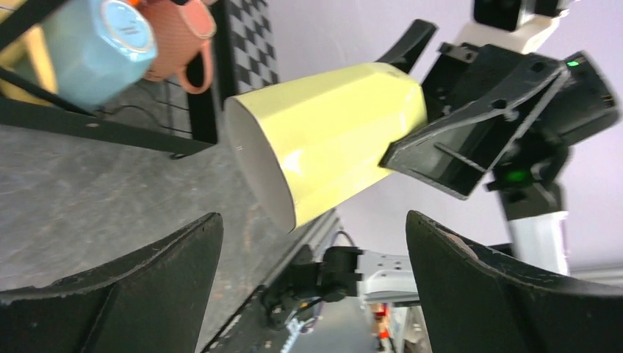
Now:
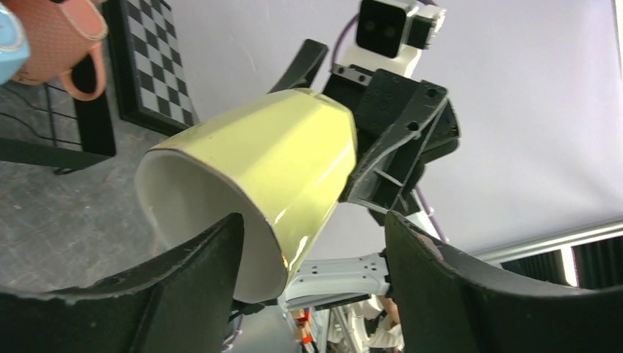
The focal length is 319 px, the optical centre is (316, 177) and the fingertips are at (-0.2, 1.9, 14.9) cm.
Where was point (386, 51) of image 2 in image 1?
[505, 23]
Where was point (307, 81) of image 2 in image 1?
[408, 61]
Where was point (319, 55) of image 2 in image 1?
[423, 33]
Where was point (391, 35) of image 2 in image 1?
[509, 4]
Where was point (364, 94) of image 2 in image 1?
[465, 72]
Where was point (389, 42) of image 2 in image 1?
[508, 12]
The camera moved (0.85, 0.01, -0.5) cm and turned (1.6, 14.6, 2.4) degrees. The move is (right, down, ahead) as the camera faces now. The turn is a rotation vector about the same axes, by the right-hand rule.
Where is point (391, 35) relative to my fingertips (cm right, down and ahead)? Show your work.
Same point in image 1: (509, 4)
Lens distortion: small, but there's too little parallax to triangulate reliably
Depth ~ 25.5 cm
Right of the camera = (x - centre x) * depth / focal length = (391 - 316) * 25.5 / 319 = 6.0 cm
Down from the camera = (y - centre y) * depth / focal length = (35 - 177) * 25.5 / 319 = -11.4 cm
From the fingertips = (right, down, depth) - fingertips = (6.0, -11.4, 25.5) - (-0.2, 1.9, 14.9) = (6.2, -13.3, 10.6) cm
Between the fingers? no
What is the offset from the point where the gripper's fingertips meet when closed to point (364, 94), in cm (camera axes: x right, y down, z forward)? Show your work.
Same point in image 1: (465, 72)
Lens distortion: small
With the camera's turn undone = (465, 72) rotated by (-1.6, -14.6, -2.4) degrees = (370, 85)
Shift in y = 85 - 94 = -9 px, too small to triangulate
Depth ~ 25.3 cm
Right of the camera = (x - centre x) * depth / focal length = (364 - 316) * 25.3 / 319 = 3.8 cm
Down from the camera = (y - centre y) * depth / focal length = (94 - 177) * 25.3 / 319 = -6.6 cm
From the fingertips = (right, down, depth) - fingertips = (3.8, -6.6, 25.3) - (-0.2, 1.9, 14.9) = (4.0, -8.5, 10.4) cm
Between the fingers? no
